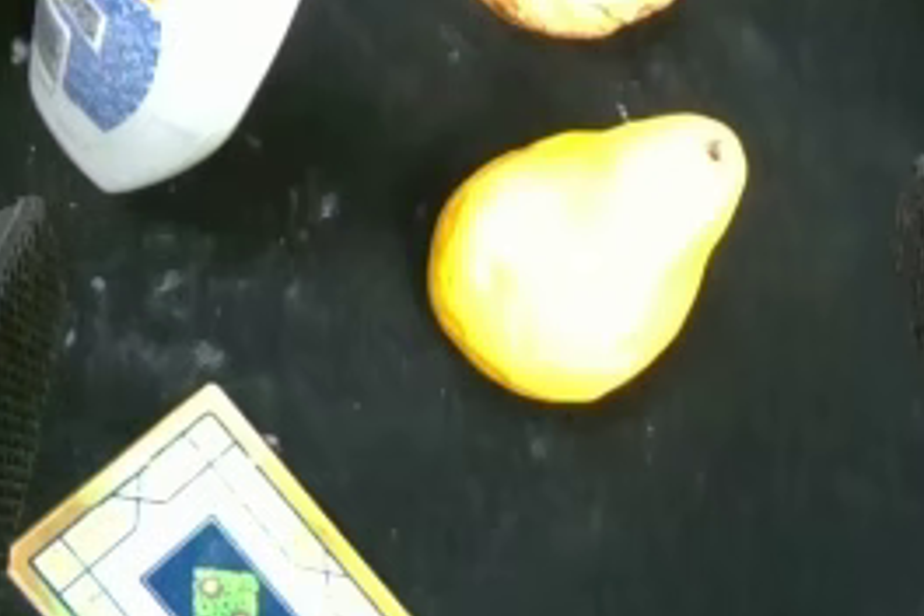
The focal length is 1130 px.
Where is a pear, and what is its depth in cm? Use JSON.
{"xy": [582, 229], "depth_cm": 27.1}
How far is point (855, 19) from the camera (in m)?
0.41
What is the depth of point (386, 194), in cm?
31.9
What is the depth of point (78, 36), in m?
0.24
